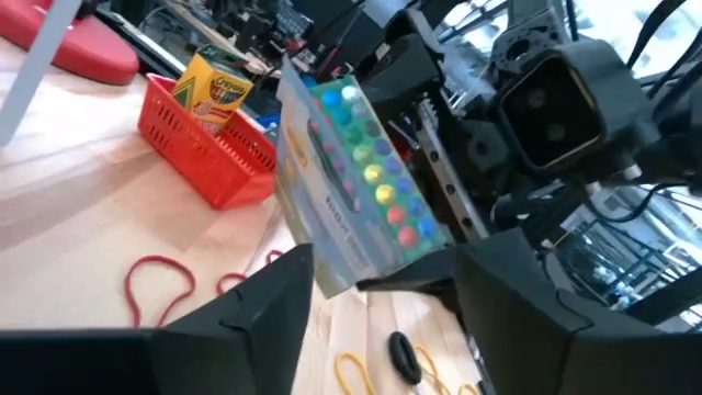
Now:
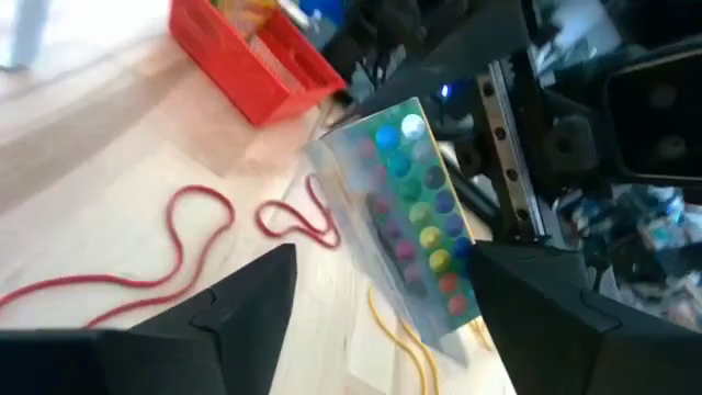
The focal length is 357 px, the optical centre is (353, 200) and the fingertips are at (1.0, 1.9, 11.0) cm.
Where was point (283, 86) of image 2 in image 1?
[243, 168]
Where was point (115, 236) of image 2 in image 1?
[72, 296]
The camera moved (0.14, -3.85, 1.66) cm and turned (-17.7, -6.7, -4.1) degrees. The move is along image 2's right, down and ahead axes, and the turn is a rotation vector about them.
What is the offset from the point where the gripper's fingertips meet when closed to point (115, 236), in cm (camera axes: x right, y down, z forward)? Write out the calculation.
Same point in image 1: (72, 296)
Lens distortion: small
With the camera's turn undone = (72, 296) rotated by (17.7, 6.7, 4.1) degrees = (138, 164)
Disparity in y = 164 - 236 = -72 px
Pixels from centre = 164 - 200 = -36 px
Depth = (focal length · move down - pixels from centre · move ahead) / disparity = (357 · (-3.85) - (-36) · 1.66) / (-72) = (-1374.45 - (-59.76)) / (-72) = -1314.69 / (-72) = 18.3 cm
Right of the camera ≈ -12.4 cm
Down from the camera ≈ 1.8 cm
Offset = (right, down, depth) - fingertips = (-12.4, 1.8, 18.3) - (1.0, 1.9, 11.0) = (-13.4, -0.1, 7.3) cm
If I closed now, would that point be between the fingertips? no
